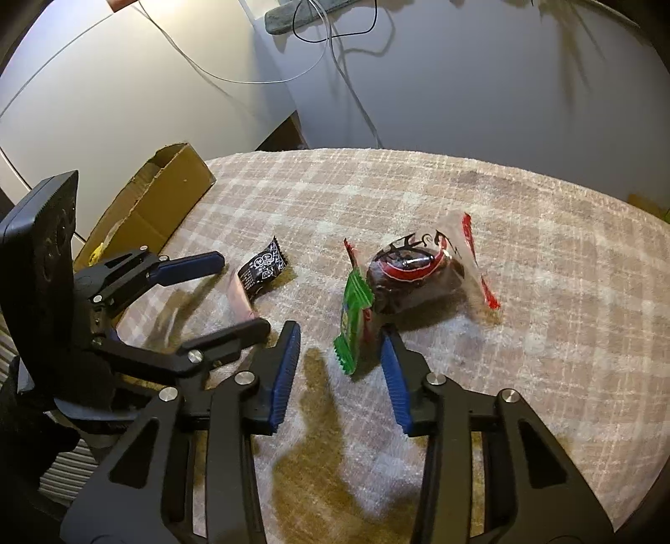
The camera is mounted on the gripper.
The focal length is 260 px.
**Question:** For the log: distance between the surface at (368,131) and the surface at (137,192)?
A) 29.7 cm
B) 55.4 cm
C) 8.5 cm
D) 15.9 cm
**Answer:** B

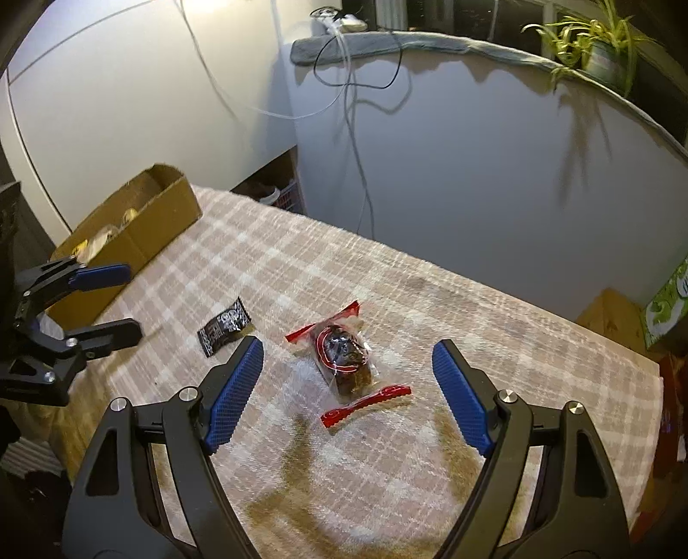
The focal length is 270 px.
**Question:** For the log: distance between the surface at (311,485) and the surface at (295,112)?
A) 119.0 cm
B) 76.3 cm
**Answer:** B

